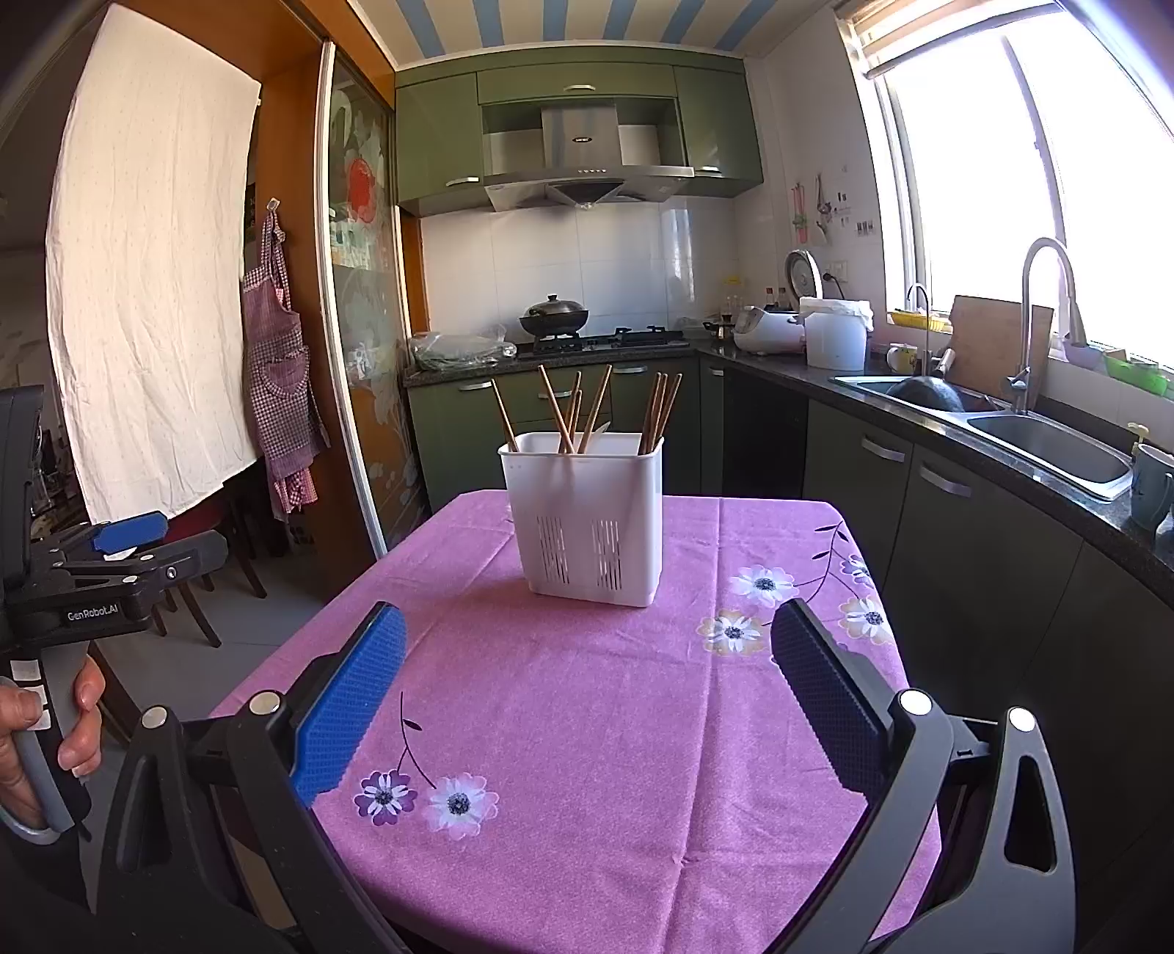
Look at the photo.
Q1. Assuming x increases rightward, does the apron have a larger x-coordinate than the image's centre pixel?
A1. No

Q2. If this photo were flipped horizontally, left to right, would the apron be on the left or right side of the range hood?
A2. Right

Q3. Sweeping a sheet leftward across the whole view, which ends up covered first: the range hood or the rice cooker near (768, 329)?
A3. The rice cooker

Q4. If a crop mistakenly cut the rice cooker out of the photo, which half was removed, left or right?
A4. Right

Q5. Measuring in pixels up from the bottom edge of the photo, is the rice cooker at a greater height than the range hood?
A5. No

